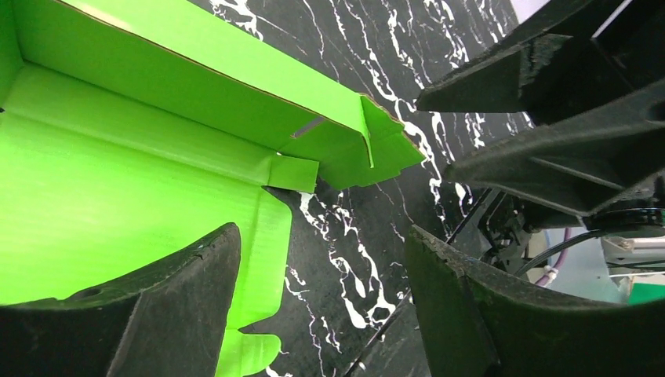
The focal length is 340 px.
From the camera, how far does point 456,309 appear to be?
92 millimetres

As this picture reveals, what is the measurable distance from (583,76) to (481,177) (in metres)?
0.085

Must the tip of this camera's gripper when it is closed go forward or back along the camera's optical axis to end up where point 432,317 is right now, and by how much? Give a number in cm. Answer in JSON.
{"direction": "back", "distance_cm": 3.9}

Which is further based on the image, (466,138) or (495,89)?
(466,138)

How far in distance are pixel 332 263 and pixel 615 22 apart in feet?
0.653

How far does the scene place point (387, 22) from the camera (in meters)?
0.309

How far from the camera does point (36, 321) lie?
45 millimetres

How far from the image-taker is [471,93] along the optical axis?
18.6 centimetres

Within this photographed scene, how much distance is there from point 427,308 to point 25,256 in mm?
155

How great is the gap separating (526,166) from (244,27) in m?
0.181

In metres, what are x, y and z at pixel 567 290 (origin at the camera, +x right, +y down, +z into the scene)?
(0.333, 0.136, 0.463)

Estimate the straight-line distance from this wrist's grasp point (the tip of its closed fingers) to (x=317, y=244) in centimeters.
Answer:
7.3

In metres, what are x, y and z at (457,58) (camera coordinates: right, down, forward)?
(0.149, -0.151, 0.382)

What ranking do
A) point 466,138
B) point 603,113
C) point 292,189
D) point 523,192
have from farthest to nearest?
point 466,138 → point 292,189 → point 523,192 → point 603,113

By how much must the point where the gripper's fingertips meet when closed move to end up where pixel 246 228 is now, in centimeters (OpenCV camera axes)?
(-4.2, 0.3, 4.1)

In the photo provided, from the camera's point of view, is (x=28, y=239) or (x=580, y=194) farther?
(x=580, y=194)

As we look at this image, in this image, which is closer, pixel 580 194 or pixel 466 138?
pixel 580 194

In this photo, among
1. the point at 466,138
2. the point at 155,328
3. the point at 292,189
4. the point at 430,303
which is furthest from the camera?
the point at 466,138

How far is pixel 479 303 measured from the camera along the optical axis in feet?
0.257

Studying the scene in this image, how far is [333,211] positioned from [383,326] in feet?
0.302

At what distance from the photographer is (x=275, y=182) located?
20.2 cm

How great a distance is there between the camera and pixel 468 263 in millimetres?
98

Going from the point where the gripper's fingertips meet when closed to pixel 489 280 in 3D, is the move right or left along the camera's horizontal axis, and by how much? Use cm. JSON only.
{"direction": "right", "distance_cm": 4.4}

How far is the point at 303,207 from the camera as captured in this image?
8.58 inches

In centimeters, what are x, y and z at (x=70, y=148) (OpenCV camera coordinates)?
(-11.2, -1.9, 14.7)

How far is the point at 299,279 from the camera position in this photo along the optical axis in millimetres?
207

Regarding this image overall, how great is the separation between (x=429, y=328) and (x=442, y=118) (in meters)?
0.268
